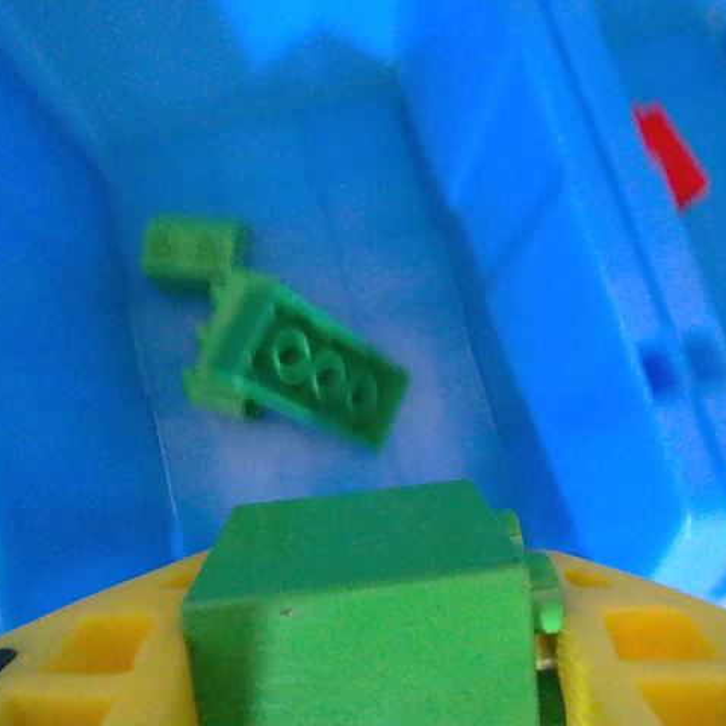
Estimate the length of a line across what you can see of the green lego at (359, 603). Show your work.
Actual size: about 3.8 cm
Endpoints: (185, 603), (531, 603)
Size in the image = 531 - 185 = 346 px
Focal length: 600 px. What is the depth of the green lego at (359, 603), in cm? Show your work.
Depth = focal length * actual size / size in the image = 600 * 3.8 / 346 = 6.6 cm
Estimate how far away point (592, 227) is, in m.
0.13
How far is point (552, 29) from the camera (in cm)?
14.1
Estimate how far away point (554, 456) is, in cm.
17.8
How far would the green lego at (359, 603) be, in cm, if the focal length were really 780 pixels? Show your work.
Depth = focal length * actual size / size in the image = 780 * 3.8 / 346 = 8.6 cm
